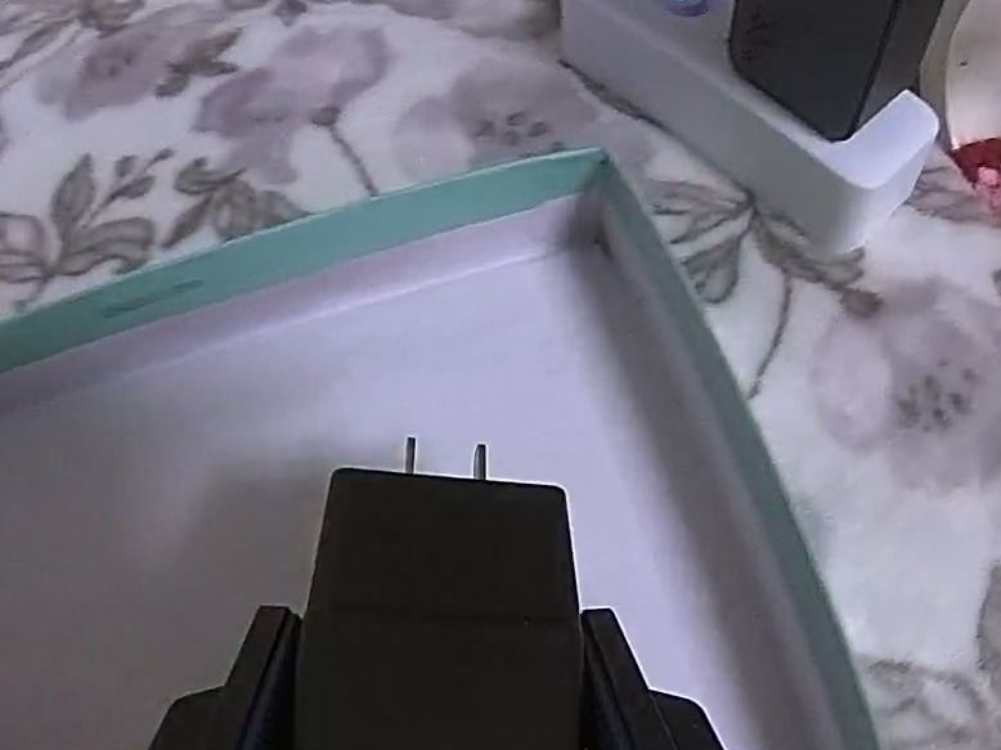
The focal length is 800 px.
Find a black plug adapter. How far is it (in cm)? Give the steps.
Location: (436, 705)
Edge pixels: (299, 641), (583, 669)
Apparent size = sqrt((583 - 299)**2 + (669 - 641)**2) = 285 px
Real size ~ 3.8 cm
Depth = focal length * real size / apparent size = 800 * 3.8 / 285 = 10.7 cm
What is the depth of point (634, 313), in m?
0.19
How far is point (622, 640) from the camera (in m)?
0.10
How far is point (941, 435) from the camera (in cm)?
16.6
